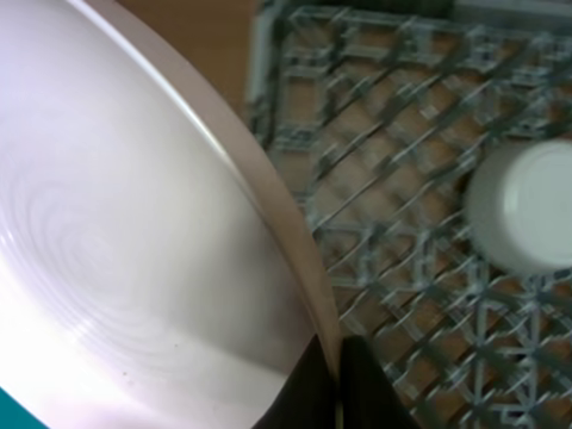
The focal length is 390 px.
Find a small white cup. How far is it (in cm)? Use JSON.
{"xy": [546, 192], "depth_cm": 28.9}
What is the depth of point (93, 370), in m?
0.14
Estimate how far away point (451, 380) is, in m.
0.36
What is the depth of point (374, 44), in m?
0.38
